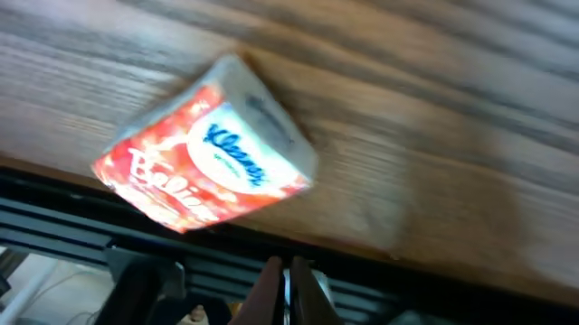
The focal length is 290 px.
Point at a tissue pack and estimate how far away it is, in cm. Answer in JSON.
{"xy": [207, 154], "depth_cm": 9.3}
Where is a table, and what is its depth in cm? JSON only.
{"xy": [434, 135], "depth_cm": 11.7}
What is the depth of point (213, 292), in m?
0.188
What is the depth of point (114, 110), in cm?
12.7
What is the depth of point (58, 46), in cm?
11.0
